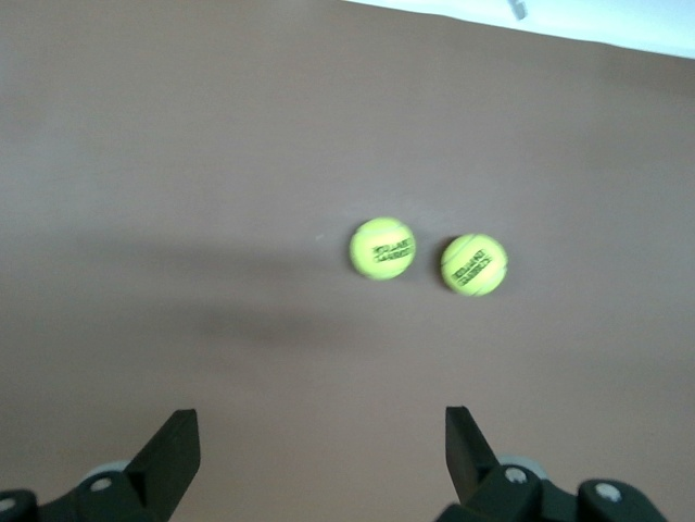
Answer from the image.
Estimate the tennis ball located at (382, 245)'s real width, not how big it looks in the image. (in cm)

~7.0 centimetres

